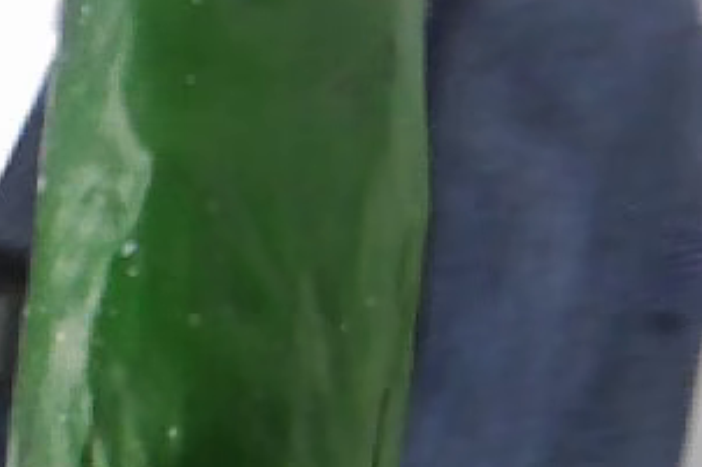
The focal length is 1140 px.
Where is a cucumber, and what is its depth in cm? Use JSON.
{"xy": [226, 296], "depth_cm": 10.5}
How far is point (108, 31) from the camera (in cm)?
10.8
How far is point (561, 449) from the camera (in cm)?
24.3
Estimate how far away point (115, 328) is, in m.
0.106
